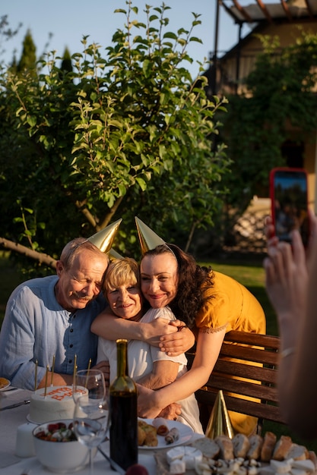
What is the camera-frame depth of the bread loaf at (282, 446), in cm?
191.9
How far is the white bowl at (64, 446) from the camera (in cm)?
187.6
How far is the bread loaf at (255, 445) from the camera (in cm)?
194.5
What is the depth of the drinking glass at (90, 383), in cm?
202.0
